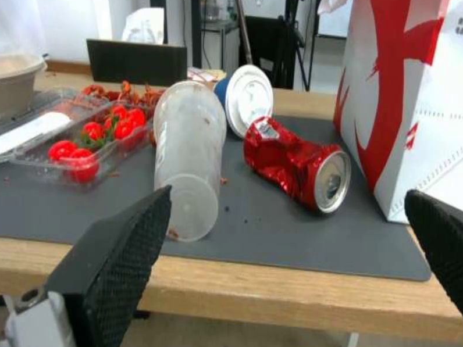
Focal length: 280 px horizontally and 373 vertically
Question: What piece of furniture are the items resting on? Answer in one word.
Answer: Table

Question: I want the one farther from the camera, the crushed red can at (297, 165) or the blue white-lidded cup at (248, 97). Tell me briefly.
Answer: The blue white-lidded cup is the more distant one.

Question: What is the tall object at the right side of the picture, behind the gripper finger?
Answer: It is a white bag with a large red design on it.

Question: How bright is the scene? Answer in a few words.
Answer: Bright and well lit

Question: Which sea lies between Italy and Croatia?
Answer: The Adriatic Sea lies between Italy and Croatia.

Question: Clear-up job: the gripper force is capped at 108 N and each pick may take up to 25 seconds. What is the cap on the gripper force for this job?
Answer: The gripper force is capped at 108 N.

